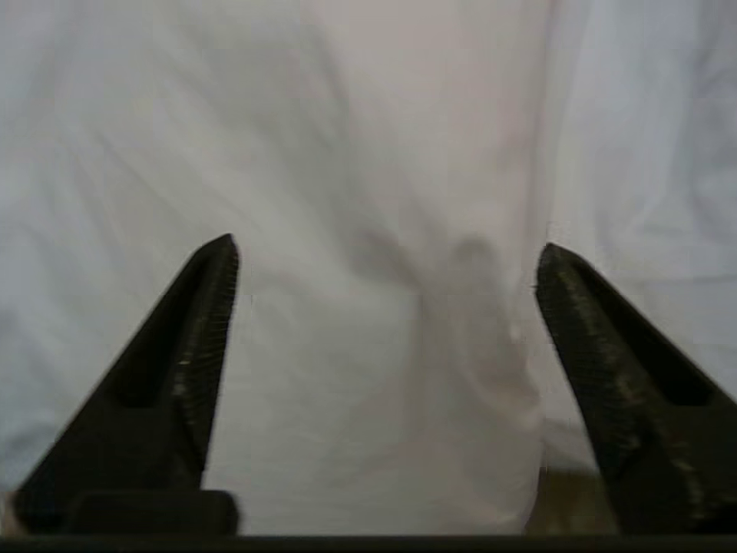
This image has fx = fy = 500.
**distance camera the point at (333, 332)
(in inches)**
approximately 9.1 in

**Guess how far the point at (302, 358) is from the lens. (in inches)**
approximately 9.3 in

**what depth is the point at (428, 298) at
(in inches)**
approximately 8.4 in

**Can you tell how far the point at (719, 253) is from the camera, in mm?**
approximately 262 mm

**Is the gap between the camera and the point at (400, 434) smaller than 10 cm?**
no

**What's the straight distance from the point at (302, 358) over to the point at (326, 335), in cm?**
approximately 1.7 cm

